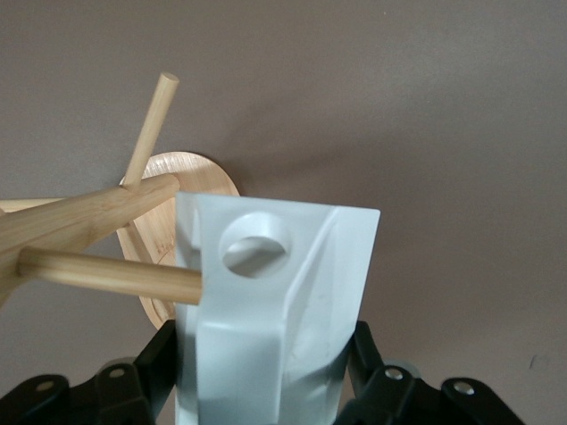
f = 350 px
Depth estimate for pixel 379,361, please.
approx. 12 cm

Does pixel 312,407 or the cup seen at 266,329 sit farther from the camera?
pixel 312,407

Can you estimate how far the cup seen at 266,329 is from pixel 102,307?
approx. 33 cm

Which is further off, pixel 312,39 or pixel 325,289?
pixel 312,39

